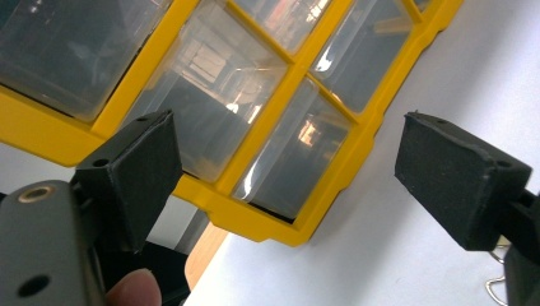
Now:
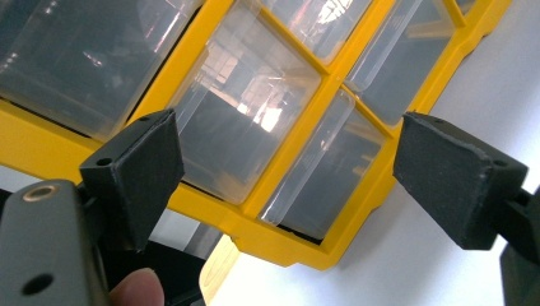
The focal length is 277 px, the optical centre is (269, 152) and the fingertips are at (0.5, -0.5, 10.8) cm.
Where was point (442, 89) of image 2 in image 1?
[403, 79]
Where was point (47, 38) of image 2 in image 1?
[32, 31]
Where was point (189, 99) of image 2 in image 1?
[162, 83]
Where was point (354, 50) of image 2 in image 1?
[318, 41]
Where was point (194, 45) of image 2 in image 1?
[166, 34]
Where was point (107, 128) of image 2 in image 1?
[88, 109]
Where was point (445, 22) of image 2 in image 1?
[404, 18]
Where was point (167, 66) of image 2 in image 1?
[142, 54]
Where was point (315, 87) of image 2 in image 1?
[282, 75]
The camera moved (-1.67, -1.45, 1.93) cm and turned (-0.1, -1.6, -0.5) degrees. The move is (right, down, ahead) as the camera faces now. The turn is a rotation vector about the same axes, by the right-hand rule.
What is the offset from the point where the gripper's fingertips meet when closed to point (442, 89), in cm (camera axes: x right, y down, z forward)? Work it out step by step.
In image 1: (403, 79)
Lens distortion: small
With the camera's turn undone = (403, 79) rotated by (0.1, 1.6, 0.5) degrees = (413, 79)
Parallax in x = 413 − 442 = -29 px
Pixels from centre = 413 − 269 = 144 px
Depth = (focal length × move right − pixels from centre × move ahead) ÷ parallax = (277 × (-1.67) − 144 × 1.93) ÷ (-29) = (-462.59 − 277.92) ÷ (-29) = -740.51 ÷ (-29) = 25.5 cm
Right of the camera = (x − centre x) × depth ÷ focal length = (442 − 269) × 25.5 ÷ 277 = 15.9 cm
Down from the camera = (y − centre y) × depth ÷ focal length = (89 − 152) × 25.5 ÷ 277 = -5.8 cm
Offset = (right, down, depth) − fingertips = (15.9, -5.8, 25.5) − (0.5, -0.5, 10.8) = (15.4, -5.3, 14.7) cm
Is that point where the fingertips would close? no
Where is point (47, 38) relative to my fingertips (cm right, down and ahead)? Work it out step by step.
In image 1: (32, 31)
Lens distortion: small
With the camera's turn undone = (32, 31) rotated by (0.1, 1.6, 0.5) degrees = (46, 31)
Parallax in y = 31 − 38 = -7 px, too small to triangulate
Depth ≈ 13.4 cm
Right of the camera ≈ -10.9 cm
Down from the camera ≈ -5.6 cm
Offset = (right, down, depth) − fingertips = (-10.9, -5.6, 13.4) − (0.5, -0.5, 10.8) = (-11.4, -5.1, 2.6) cm
Is that point where the fingertips would close? no
